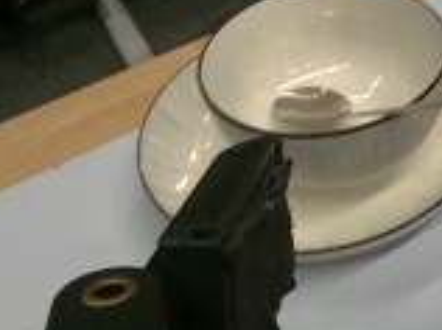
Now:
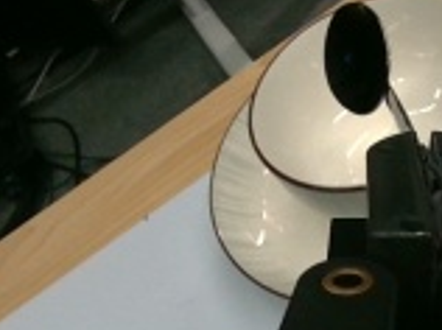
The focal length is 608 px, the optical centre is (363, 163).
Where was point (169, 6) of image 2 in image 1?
[82, 4]
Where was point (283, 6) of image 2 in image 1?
[204, 26]
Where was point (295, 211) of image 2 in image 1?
hidden
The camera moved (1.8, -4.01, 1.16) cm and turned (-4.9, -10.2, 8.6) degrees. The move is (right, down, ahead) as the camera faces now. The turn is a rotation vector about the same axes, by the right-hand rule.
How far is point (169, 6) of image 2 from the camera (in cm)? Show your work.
In image 1: (82, 4)
Lens distortion: small
Corrected for the turn = (82, 4) rotated by (4.9, 10.2, -8.6) degrees = (177, -6)
Shift in y = -6 - 6 = -12 px
Pixels from centre = -6 - 163 = -169 px
Depth = (focal length * move down - pixels from centre * move ahead) / shift = (608 * (-4.01) - (-169) * 1.16) / (-12) = (-2438.08 - (-196.04)) / (-12) = -2242.04 / (-12) = 186.8 cm
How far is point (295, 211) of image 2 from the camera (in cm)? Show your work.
In image 1: hidden, so can't triangulate
Depth by eye ≈ 30.5 cm
